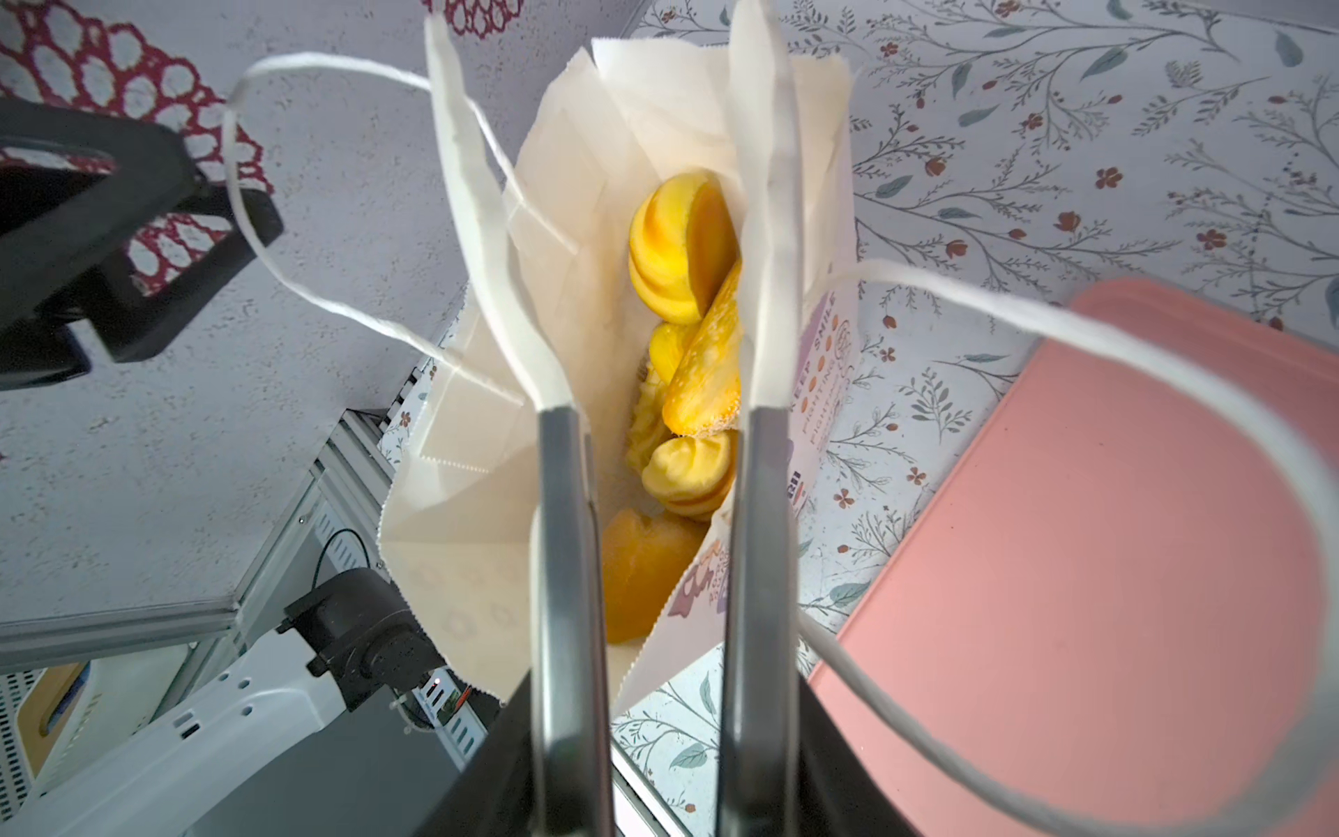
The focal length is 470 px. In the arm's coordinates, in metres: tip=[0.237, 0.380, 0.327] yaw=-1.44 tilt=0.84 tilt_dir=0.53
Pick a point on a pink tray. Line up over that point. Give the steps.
Pink tray: at (1085, 620)
Spot straight below the gripper: (660, 674)
Error right in the picture ~ 0.164 m
Error up in the picture ~ -0.017 m (as if seen from straight overhead; perspective puts the point's pixel above the landing spot)
Picture right, in the arm's axes = (cos(yaw), sin(yaw)) = (cos(-1.44), sin(-1.44)) = (0.130, -0.991)
Picture up, in the arm's axes = (-sin(yaw), cos(yaw)) = (0.991, 0.130)
Move = error right * picture right + error up * picture up = 0.164 * (0.130, -0.991) + (-0.017) * (0.991, 0.130) = (0.004, -0.165) m
Goal = tip + move = (0.237, 0.380) + (0.004, -0.165) = (0.241, 0.215) m
Distance to move = sqrt(0.004**2 + (-0.165)**2) = 0.165 m
Lined up to begin with (within 0.02 m)? 0.165 >= 0.02, so no
